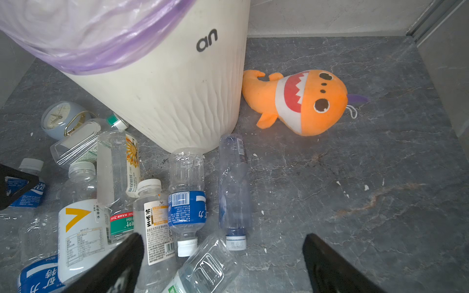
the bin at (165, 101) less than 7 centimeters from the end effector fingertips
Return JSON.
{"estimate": false}
